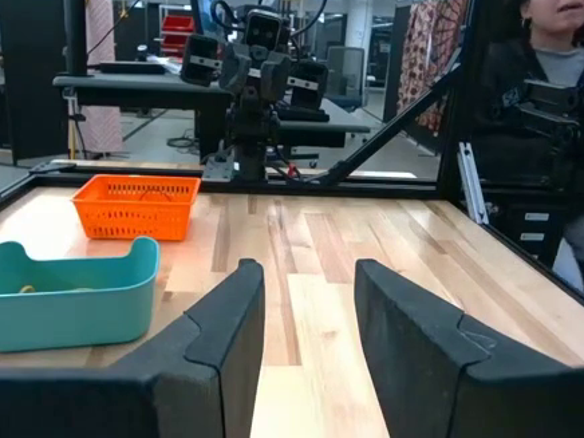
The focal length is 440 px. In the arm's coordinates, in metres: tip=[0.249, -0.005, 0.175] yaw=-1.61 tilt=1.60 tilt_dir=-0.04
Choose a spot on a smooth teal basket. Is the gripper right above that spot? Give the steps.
Smooth teal basket: pixel (85, 308)
Where the gripper would land: below the picture
Gap right in the picture ≈ -0.146 m
Gap up in the picture ≈ 0.192 m
Picture right, in the arm's axes = (cos(yaw), sin(yaw)) = (cos(-1.61), sin(-1.61)) = (-0.039, -0.999)
Picture up, in the arm's axes = (-sin(yaw), cos(yaw)) = (0.999, -0.039)
Move = gap right · picture right + gap up · picture up = -0.146 · (-0.039, -0.999) + 0.192 · (0.999, -0.039) = (0.198, 0.138) m
Target = tip + move = (0.249, -0.005) + (0.198, 0.138) = (0.447, 0.133) m
Length of the move = √(0.198² + 0.138²) = 0.241 m
Lined up (within 0.02 m)? 0.241 ≥ 0.02, so no
